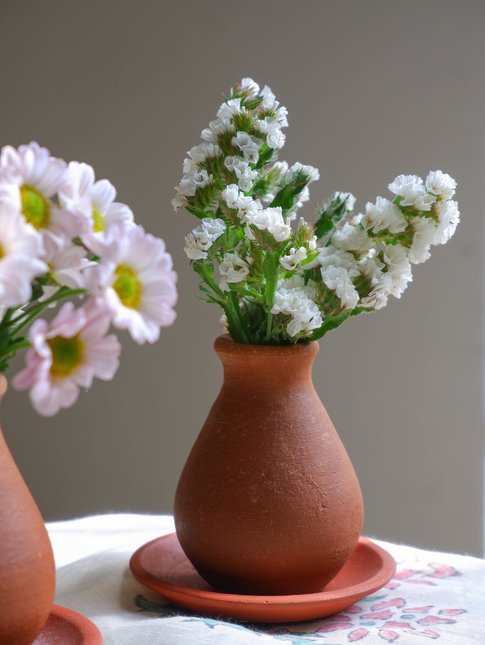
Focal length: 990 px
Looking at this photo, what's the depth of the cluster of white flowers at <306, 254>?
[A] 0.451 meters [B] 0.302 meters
[A] 0.451 meters
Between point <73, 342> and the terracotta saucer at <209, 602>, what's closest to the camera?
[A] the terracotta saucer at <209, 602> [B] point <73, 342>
[B] point <73, 342>
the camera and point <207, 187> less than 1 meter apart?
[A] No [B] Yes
[B] Yes
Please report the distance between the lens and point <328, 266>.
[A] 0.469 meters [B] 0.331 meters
[A] 0.469 meters
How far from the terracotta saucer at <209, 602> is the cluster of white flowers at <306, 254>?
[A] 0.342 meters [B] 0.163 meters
[B] 0.163 meters
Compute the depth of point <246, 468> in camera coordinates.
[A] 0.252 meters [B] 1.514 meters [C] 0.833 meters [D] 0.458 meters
[D] 0.458 meters
